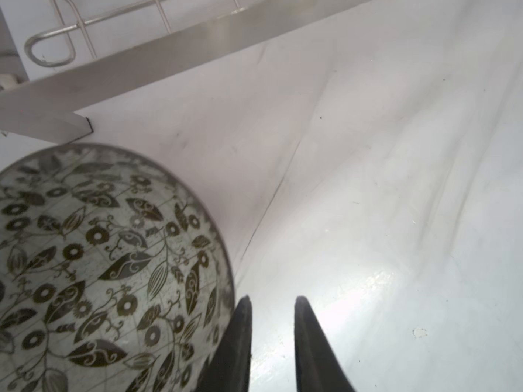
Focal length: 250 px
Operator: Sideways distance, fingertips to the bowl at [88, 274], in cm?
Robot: left: 10.2 centimeters
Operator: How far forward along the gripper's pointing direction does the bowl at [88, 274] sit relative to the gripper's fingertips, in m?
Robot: 0.039 meters
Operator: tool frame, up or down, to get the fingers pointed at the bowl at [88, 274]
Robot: down
